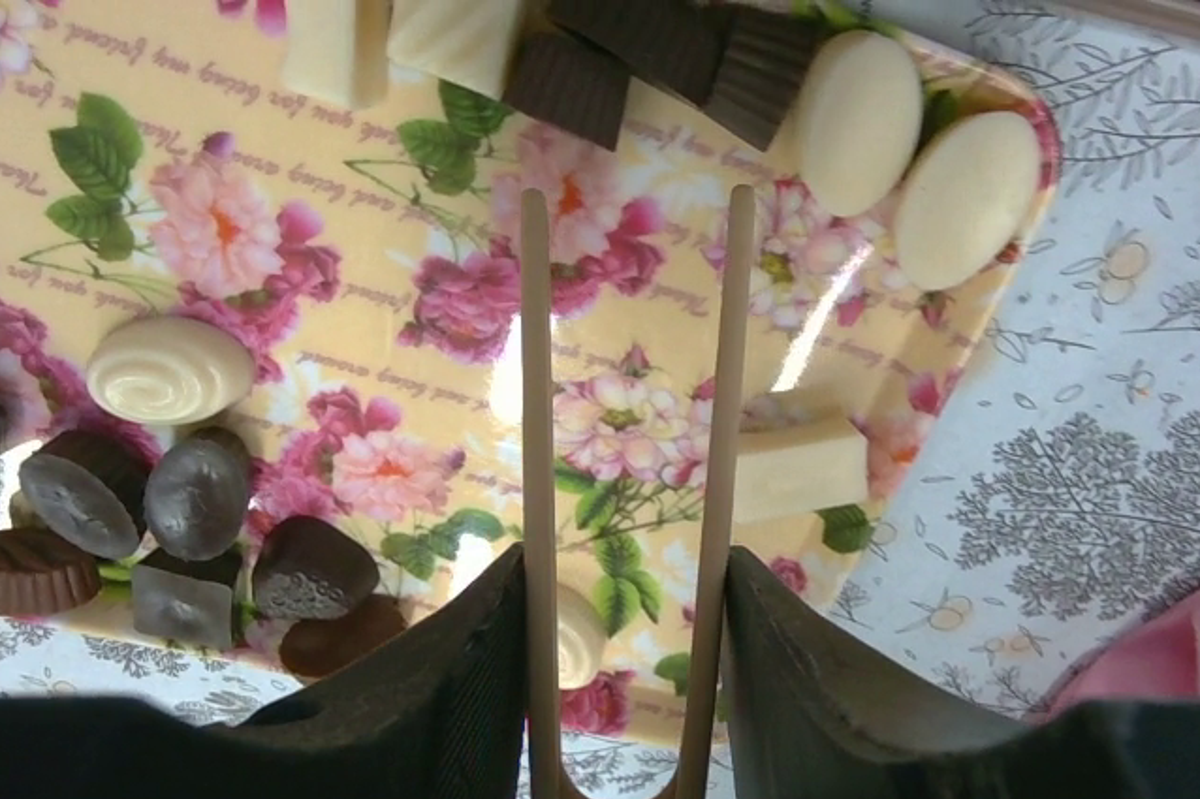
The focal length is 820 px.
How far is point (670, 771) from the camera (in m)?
0.30
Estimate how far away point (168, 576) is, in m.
0.22
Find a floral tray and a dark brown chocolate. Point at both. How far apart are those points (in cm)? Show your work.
Floral tray: pixel (91, 177), depth ≈ 18.2 cm
Dark brown chocolate: pixel (19, 572), depth ≈ 21.6 cm
Offset in the image plane ≈ 10.3 cm
Depth offset = 21.6 - 18.2 = 3.4 cm
Straight-line distance = √(offset in the image plane² + depth offset²) = √(10.3² + 3.4²) = 10.8 cm
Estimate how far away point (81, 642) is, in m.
0.26
